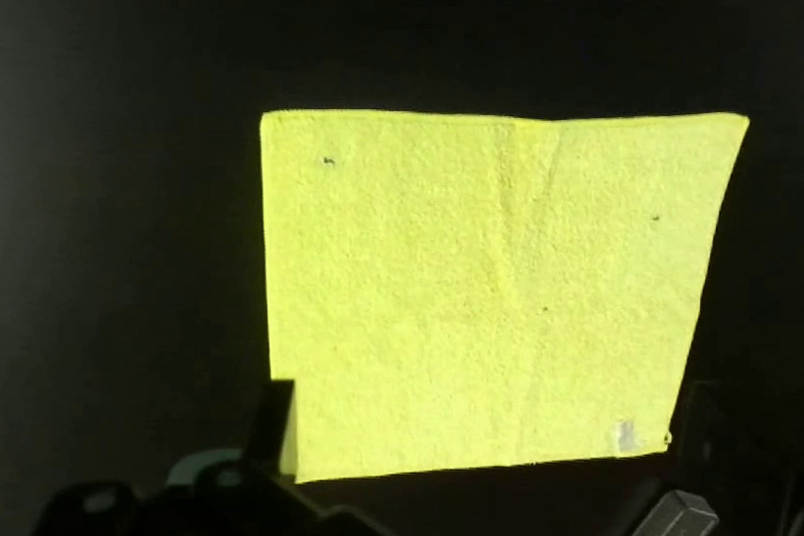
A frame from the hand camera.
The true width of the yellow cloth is 36.2 cm.
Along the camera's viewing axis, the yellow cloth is 55.8 cm out.
